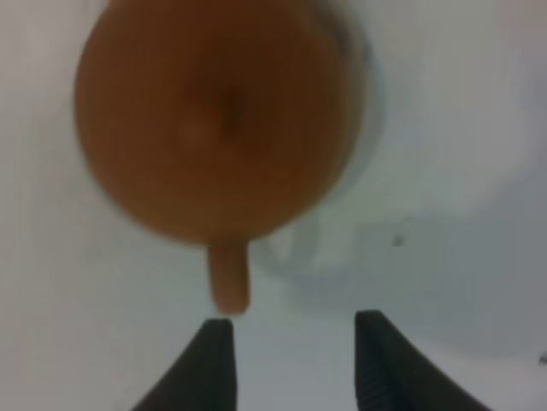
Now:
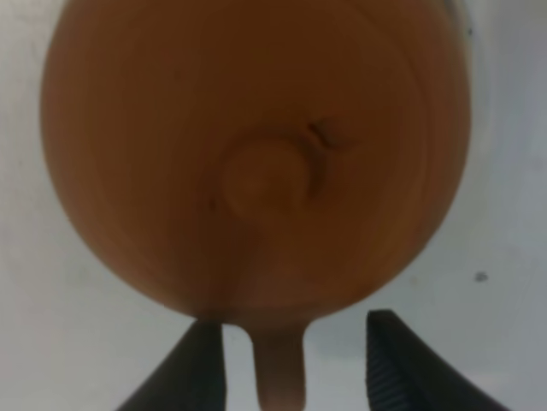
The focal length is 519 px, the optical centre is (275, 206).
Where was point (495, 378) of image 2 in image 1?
[421, 315]
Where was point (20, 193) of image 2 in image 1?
[46, 172]
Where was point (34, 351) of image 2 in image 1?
[54, 300]
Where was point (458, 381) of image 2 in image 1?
on the gripper
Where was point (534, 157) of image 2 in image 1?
[421, 128]
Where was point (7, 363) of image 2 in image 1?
[33, 311]
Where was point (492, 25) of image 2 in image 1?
[375, 32]
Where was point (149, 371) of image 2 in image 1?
[144, 315]
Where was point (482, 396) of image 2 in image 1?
on the gripper
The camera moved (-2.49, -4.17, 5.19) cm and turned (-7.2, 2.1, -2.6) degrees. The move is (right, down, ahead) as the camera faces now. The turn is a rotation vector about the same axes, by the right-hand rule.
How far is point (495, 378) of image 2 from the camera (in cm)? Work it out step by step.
Match in image 1: (421, 315)
Lens distortion: small
Corrected for the turn = (421, 315) rotated by (7.2, -2.1, 2.6) degrees = (395, 253)
Disparity in y = 253 − 378 = -125 px
Pixels from centre = 253 − 206 = 47 px
Depth = (focal length × move down − pixels from centre × move ahead) ÷ disparity = (519 × (-4.17) − 47 × 5.19) ÷ (-125) = (-2164.23 − 243.93) ÷ (-125) = -2408.16 ÷ (-125) = 19.3 cm
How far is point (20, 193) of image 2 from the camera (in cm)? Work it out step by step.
Match in image 1: (46, 172)
Lens distortion: small
Corrected for the turn = (46, 172) rotated by (7.2, -2.1, 2.6) degrees = (22, 93)
Disparity in y = 93 − 193 = -100 px
Pixels from centre = 93 − 206 = -113 px
Depth = (focal length × move down − pixels from centre × move ahead) ÷ disparity = (519 × (-4.17) − (-113) × 5.19) ÷ (-100) = (-2164.23 − (-586.47)) ÷ (-100) = -1577.76 ÷ (-100) = 15.8 cm
